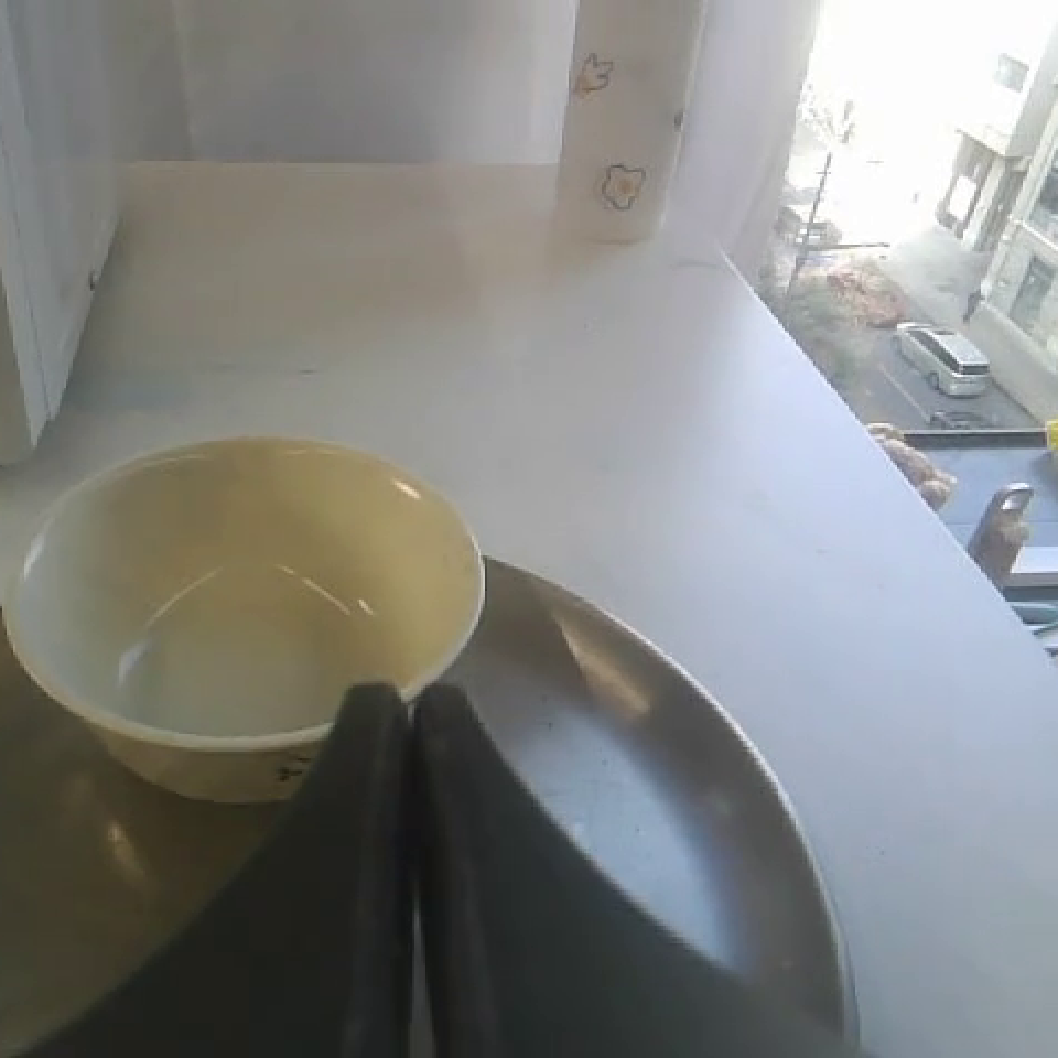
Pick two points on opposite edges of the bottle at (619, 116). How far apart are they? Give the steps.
Real span ≈ 6.2 cm
Endpoints: (567, 111), (681, 124)
Span in pixels = √((681 - 567)² + (124 - 111)²) = 115 px
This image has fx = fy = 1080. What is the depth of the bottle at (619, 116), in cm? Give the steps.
Distance = focal length × real span / span in pixels = 1080 × 6.2 / 115 = 58.2 cm
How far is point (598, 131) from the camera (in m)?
0.603
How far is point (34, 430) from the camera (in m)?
0.407
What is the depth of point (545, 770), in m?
0.315
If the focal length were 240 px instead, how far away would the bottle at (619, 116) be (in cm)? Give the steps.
Distance = focal length × real span / span in pixels = 240 × 6.2 / 115 = 12.9 cm
